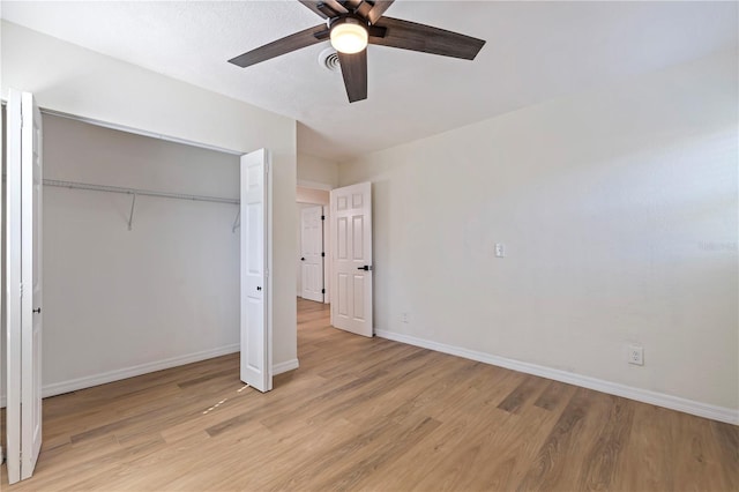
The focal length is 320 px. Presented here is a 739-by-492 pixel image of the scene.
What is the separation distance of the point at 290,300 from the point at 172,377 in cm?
134

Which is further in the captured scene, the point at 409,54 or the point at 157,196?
the point at 157,196

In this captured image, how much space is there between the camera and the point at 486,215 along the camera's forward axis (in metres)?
3.46

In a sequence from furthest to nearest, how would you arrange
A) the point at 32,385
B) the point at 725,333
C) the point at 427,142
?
the point at 427,142, the point at 725,333, the point at 32,385

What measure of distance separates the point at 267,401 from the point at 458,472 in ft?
5.18

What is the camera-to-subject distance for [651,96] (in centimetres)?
254

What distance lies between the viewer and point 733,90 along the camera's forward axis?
7.41 feet

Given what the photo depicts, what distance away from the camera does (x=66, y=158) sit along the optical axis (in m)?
2.81

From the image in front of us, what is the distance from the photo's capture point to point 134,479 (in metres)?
1.73

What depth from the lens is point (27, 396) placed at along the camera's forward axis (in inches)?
68.2

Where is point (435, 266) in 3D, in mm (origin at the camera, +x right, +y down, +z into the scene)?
(819, 249, 3896)

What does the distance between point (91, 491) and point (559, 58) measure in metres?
3.93

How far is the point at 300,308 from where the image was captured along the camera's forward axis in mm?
6414

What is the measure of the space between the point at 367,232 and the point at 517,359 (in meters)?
2.39

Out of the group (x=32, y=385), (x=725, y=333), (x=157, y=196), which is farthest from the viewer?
(x=157, y=196)

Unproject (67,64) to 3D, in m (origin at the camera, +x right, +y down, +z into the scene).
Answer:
(-2.00, -1.21, 2.10)

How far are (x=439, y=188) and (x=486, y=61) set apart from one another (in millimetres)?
1663

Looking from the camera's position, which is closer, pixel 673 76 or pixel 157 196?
pixel 673 76

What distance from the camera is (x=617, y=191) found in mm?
2680

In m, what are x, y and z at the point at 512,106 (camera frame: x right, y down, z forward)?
(1.40, -1.36, 3.09)

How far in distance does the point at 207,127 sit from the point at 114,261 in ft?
5.33

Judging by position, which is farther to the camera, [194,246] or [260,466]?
[194,246]

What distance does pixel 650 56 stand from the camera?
2287 mm
